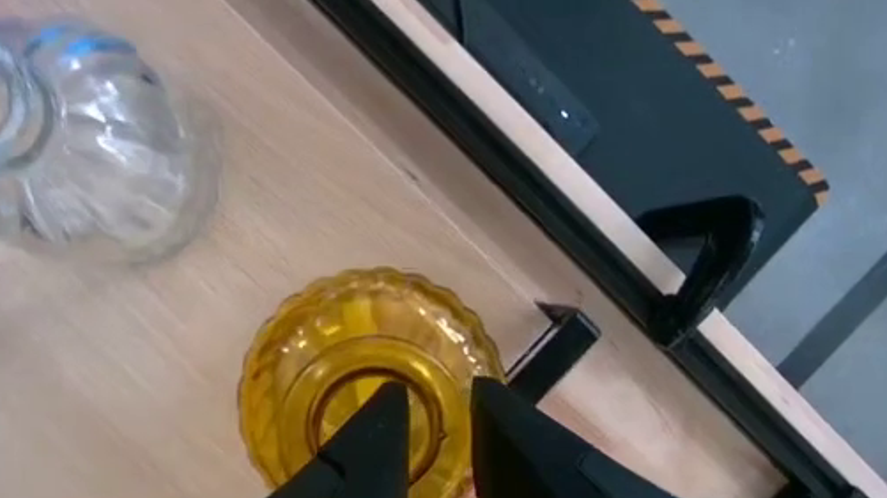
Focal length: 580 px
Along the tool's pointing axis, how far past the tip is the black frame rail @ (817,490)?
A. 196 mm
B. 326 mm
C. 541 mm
A. 196 mm
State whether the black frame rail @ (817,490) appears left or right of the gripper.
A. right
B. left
A. right
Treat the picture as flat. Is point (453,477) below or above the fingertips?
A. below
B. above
A. below
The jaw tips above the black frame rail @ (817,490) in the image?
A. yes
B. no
A. yes
